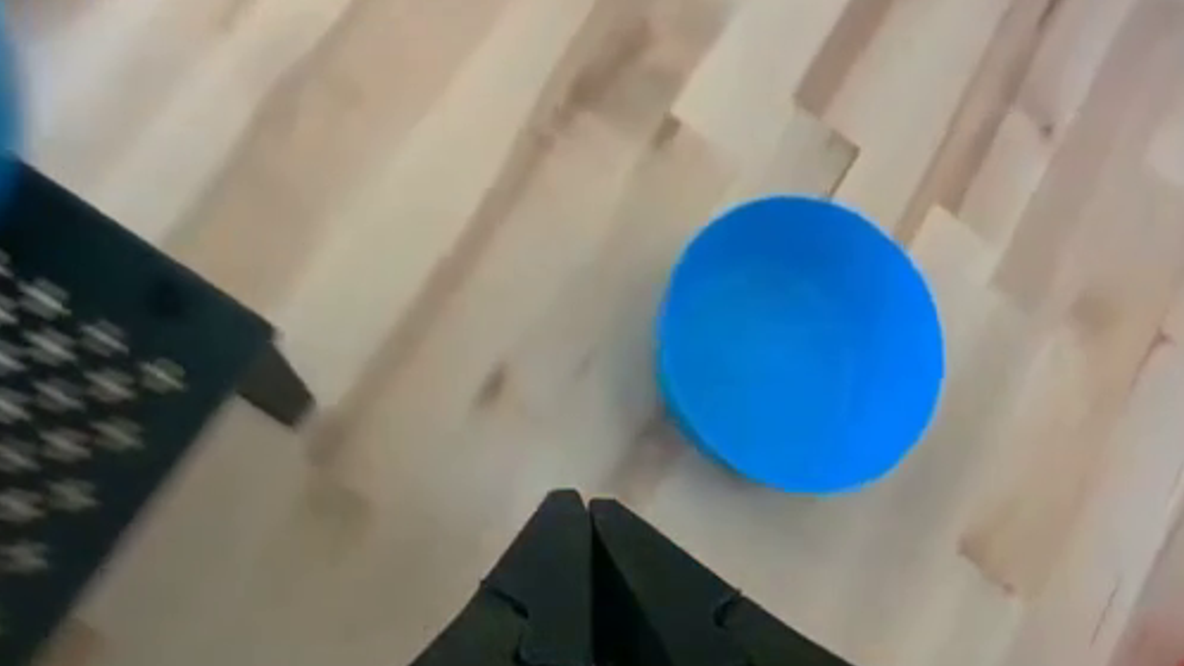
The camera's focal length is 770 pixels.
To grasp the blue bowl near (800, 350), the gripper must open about twelve centimetres.
